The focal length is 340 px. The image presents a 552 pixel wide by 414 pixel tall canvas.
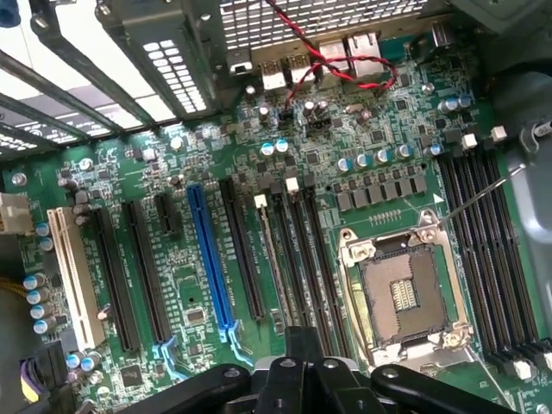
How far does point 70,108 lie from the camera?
0.16 m

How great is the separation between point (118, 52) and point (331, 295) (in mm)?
173

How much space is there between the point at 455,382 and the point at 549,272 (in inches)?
3.73

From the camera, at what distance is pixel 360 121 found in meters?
0.22

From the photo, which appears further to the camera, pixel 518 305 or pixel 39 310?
pixel 518 305

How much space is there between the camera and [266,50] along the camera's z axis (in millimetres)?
190

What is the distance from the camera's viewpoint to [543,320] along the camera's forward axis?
225mm

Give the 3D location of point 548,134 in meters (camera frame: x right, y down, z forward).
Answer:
(0.162, -0.045, 0.198)

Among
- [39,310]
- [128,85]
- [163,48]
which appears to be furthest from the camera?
[39,310]

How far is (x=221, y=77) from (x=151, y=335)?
169mm

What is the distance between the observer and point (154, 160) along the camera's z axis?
0.712 feet

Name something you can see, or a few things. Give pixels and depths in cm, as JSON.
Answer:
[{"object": "socket", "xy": [405, 297], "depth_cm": 22.4}]

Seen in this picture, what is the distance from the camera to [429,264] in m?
0.22

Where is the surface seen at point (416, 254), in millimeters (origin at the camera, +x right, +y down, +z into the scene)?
(93, 28, 222)

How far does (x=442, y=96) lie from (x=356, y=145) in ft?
0.23

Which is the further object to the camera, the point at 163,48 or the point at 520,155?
the point at 520,155

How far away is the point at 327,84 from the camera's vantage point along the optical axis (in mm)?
215

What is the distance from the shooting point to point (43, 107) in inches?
6.12
